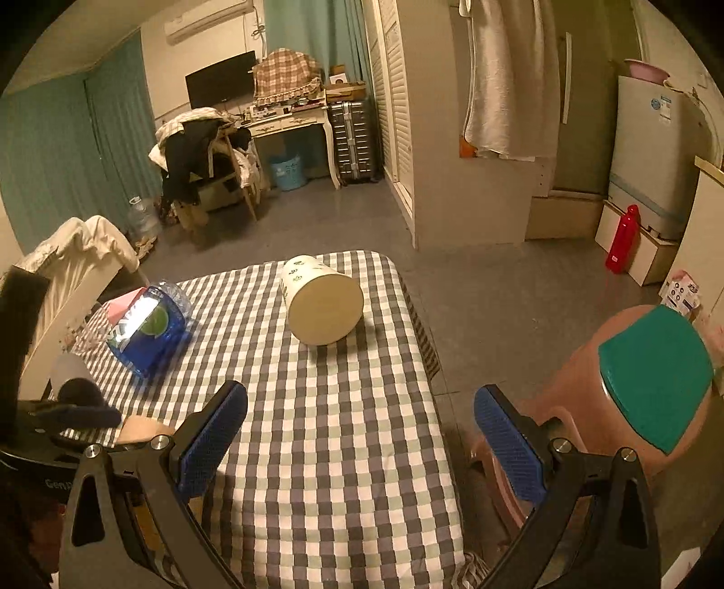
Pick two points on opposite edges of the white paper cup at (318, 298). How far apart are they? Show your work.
Actual size ~ 6.8 cm
Edge pixels: (286, 305), (361, 291)
Size in the image = sqrt((361 - 286)**2 + (305 - 291)**2) = 76 px
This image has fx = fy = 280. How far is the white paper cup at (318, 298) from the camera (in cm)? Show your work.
Depth = focal length * actual size / size in the image = 280 * 6.8 / 76 = 25.1 cm
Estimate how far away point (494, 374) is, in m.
0.779
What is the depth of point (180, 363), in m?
0.261
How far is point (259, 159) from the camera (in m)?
2.226
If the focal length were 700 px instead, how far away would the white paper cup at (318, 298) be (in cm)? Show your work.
Depth = focal length * actual size / size in the image = 700 * 6.8 / 76 = 62.6 cm
